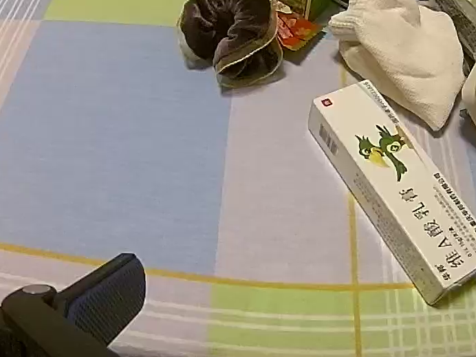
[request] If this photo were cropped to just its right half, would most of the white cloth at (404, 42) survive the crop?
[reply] yes
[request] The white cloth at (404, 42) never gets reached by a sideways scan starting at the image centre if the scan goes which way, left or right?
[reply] left
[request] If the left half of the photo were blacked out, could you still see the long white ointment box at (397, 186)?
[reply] yes
